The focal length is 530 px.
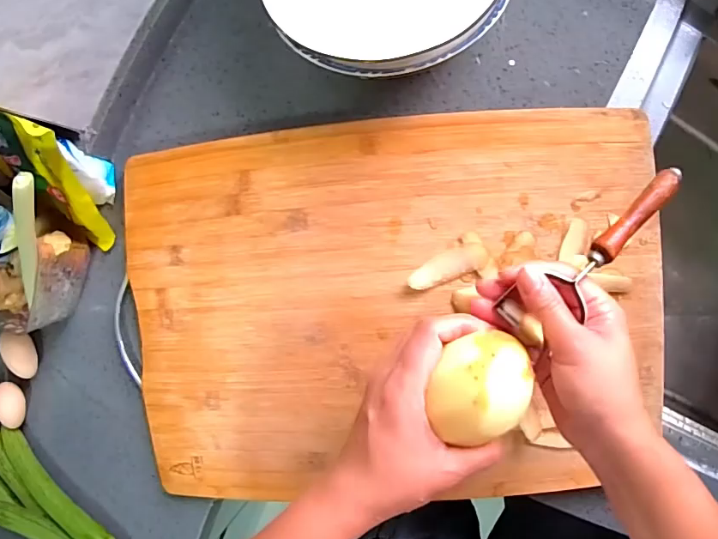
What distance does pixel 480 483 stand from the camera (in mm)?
414

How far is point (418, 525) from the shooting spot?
1.889 feet

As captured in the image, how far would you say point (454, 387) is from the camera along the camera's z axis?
29.6 cm

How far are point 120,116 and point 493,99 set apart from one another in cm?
35.6

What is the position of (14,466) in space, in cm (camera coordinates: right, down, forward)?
(-42.3, 22.2, 50.0)

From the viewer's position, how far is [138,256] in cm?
46.8

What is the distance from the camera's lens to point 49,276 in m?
0.42

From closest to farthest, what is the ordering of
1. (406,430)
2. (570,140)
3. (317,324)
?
(406,430) < (570,140) < (317,324)

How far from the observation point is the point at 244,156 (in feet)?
1.46

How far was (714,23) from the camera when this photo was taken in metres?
0.39

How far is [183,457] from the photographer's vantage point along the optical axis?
1.540 ft

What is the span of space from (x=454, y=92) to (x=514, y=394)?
26.3cm

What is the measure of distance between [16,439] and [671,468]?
0.66 m

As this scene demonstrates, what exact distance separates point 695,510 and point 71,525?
0.60 m

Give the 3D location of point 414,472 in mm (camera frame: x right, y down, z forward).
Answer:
(30, 123, 302)

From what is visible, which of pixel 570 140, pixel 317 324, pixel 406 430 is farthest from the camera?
pixel 317 324

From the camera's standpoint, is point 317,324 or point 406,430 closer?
point 406,430

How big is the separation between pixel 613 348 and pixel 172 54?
0.47 metres

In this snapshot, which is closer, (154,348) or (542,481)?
(542,481)

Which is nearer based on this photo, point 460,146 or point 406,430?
point 406,430

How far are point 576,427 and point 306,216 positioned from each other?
0.27 meters

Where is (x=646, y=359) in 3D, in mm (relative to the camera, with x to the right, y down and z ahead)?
(237, 75, 388)

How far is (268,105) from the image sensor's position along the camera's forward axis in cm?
45.8
